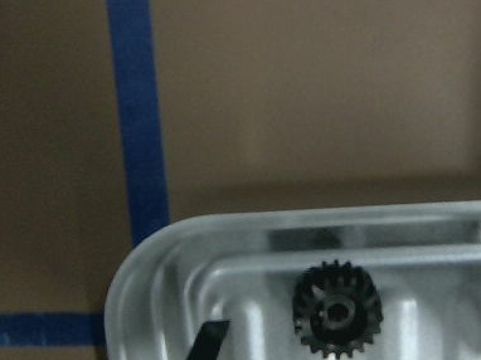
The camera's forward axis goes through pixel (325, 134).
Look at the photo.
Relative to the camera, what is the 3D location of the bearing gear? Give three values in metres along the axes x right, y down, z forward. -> (0.003, 0.039, 0.139)
